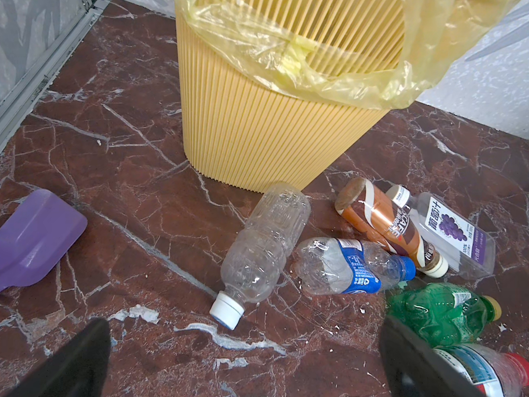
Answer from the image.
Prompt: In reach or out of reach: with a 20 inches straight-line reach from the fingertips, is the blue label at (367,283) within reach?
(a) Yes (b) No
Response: (a) Yes

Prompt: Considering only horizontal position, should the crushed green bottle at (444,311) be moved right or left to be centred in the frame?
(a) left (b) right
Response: (a) left

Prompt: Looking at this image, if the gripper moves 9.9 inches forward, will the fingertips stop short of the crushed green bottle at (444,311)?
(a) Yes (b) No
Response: (b) No

